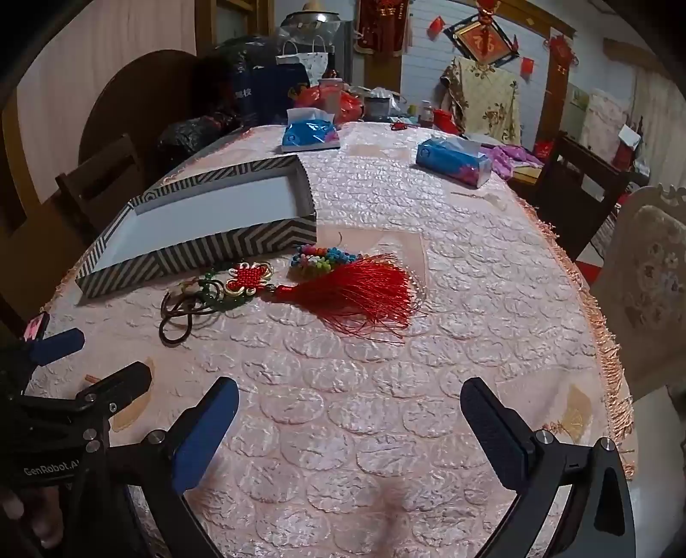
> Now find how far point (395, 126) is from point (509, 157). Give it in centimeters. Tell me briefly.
180.2cm or so.
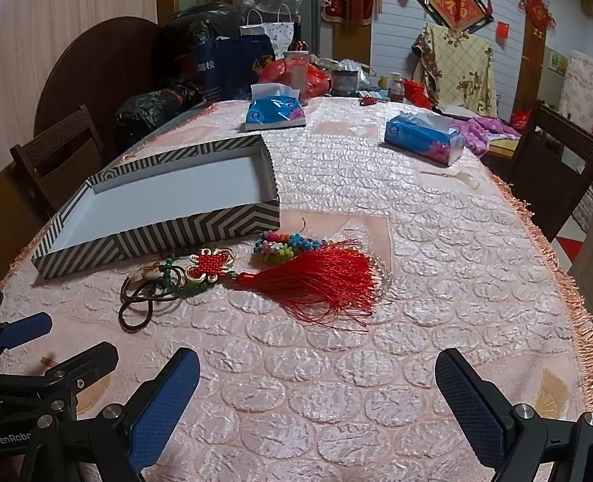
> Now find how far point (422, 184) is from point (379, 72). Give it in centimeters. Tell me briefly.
268.1cm or so.
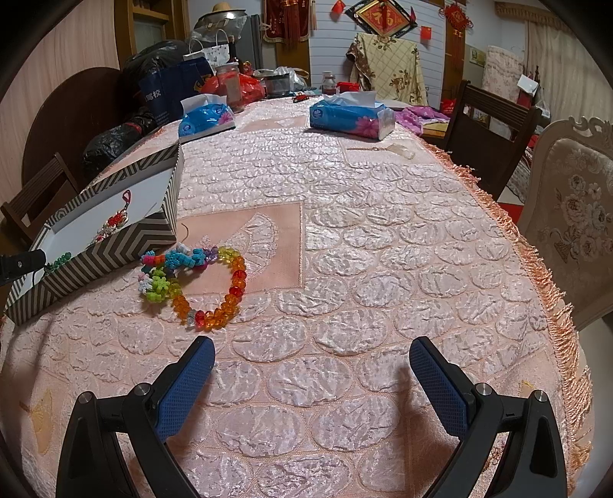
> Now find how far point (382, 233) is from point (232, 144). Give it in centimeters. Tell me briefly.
32.1cm or so.
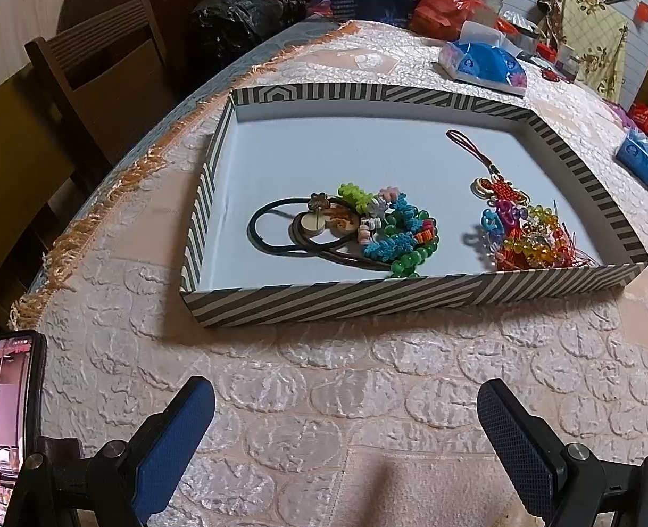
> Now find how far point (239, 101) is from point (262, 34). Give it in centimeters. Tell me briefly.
59.0cm or so.
